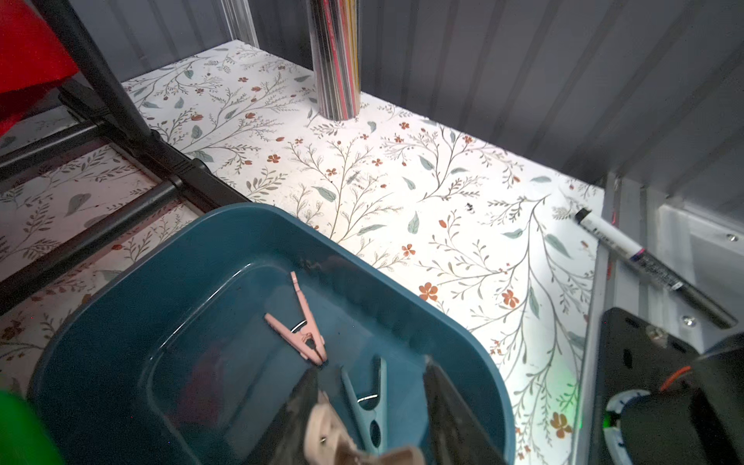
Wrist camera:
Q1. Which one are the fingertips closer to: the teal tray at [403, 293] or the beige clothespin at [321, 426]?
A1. The beige clothespin.

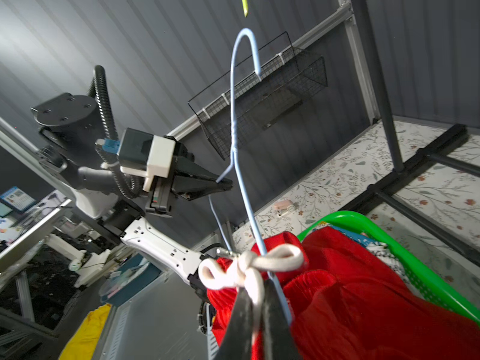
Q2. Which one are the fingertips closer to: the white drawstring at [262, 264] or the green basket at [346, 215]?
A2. The white drawstring.

